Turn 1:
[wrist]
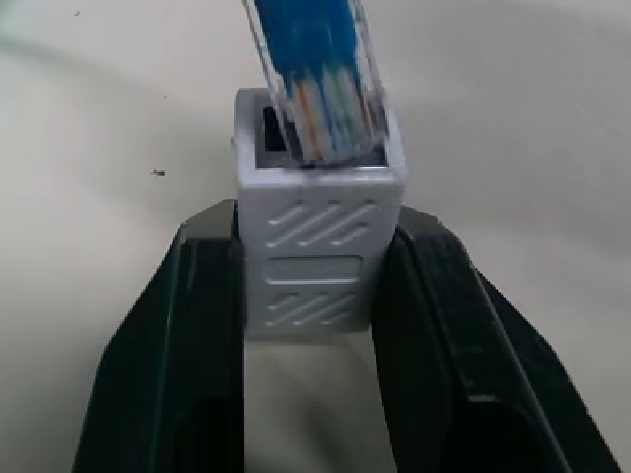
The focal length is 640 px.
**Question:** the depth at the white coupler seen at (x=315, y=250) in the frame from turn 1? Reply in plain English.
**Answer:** In camera coordinates, the white coupler seen at (x=315, y=250) in the frame from turn 1 has a depth of 83 mm.

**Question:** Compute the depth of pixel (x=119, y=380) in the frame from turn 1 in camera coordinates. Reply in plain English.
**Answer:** The estimated depth of pixel (x=119, y=380) in the frame from turn 1 from the camera is 64 mm.

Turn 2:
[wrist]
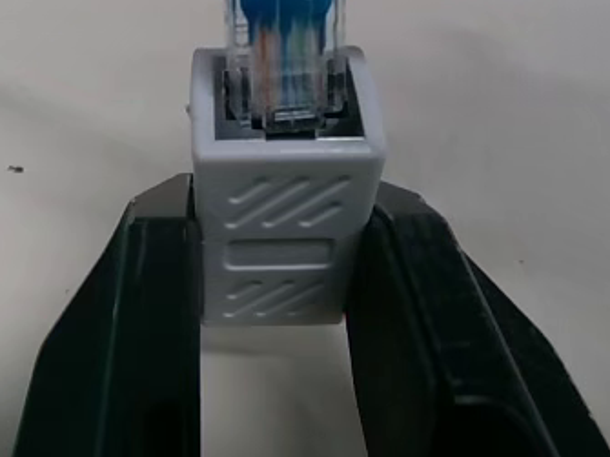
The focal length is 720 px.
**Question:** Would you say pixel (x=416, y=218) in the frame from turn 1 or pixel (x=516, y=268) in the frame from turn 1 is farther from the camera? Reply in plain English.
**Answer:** Of pixel (x=416, y=218) in the frame from turn 1 and pixel (x=516, y=268) in the frame from turn 1, the one with the larger depth is pixel (x=516, y=268) in the frame from turn 1.

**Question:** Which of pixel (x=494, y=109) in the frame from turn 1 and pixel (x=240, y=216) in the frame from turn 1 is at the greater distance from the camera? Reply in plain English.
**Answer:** Of pixel (x=494, y=109) in the frame from turn 1 and pixel (x=240, y=216) in the frame from turn 1, the more remote from the camera is pixel (x=494, y=109) in the frame from turn 1.

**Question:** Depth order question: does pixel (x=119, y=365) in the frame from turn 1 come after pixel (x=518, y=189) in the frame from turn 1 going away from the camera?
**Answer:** no

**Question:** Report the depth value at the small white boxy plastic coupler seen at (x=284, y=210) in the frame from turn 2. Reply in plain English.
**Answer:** The small white boxy plastic coupler seen at (x=284, y=210) in the frame from turn 2 sits 81 mm from the camera.

